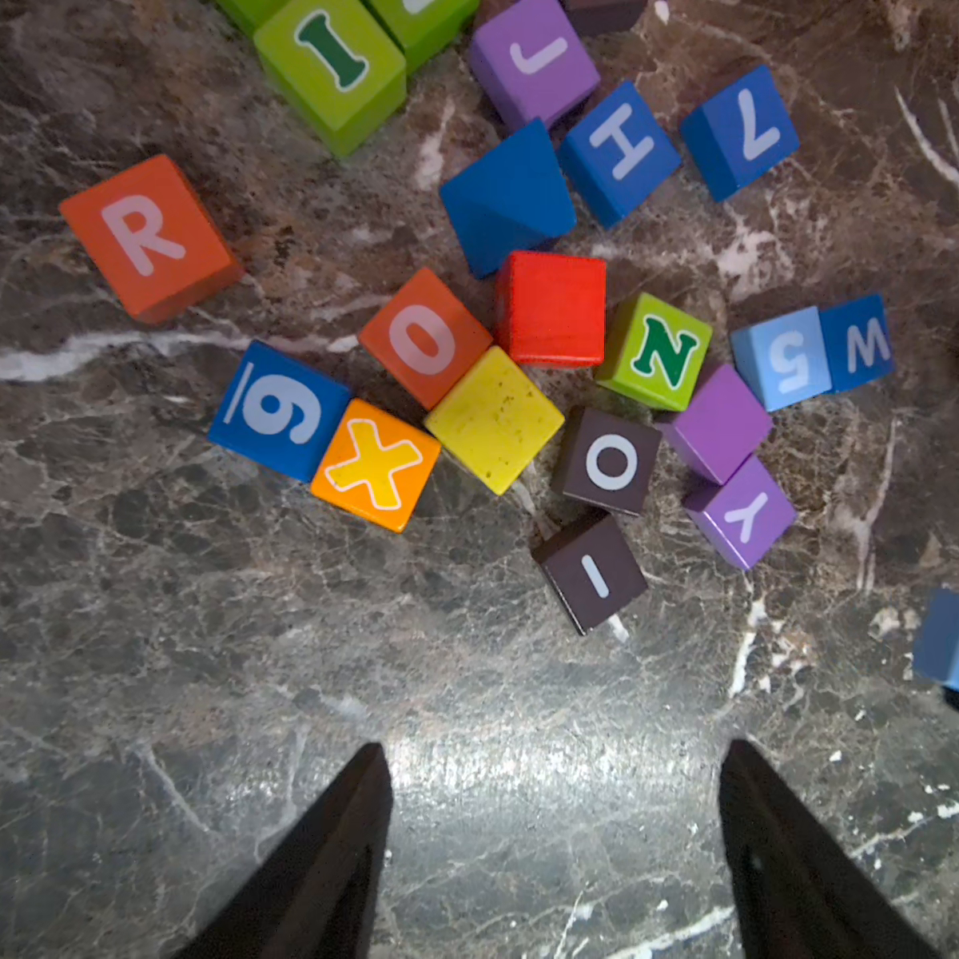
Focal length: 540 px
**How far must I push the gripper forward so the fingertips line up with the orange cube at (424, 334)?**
0.099 m

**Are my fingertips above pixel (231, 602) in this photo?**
No

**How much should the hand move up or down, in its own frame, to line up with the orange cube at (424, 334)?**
Up 0.048 m

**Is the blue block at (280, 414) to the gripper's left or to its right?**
Left

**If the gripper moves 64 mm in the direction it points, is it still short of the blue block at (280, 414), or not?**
Yes

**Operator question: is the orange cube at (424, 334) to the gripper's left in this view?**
Yes

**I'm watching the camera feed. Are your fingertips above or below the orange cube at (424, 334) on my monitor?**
Below

